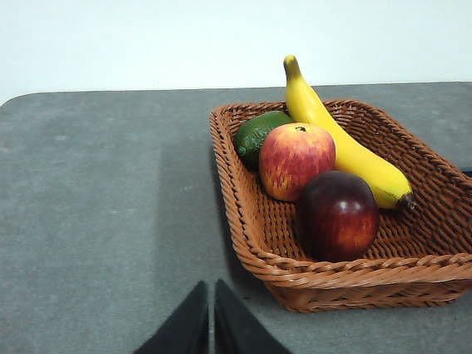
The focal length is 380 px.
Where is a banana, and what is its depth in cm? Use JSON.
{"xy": [390, 185], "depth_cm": 32.2}
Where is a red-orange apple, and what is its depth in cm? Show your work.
Pixel: (297, 152)
Endpoints: (262, 184), (324, 129)
Span in pixels = sqrt((324 - 262)^2 + (184 - 129)^2) = 83 px
Actual span ≈ 7.5 cm
Depth = focal length * actual span / span in pixels = 380 * 7.5 / 83 = 34.3 cm
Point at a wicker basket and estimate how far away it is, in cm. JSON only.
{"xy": [417, 264], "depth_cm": 21.8}
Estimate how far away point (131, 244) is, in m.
0.330
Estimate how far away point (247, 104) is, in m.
0.446
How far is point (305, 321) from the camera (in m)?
0.260
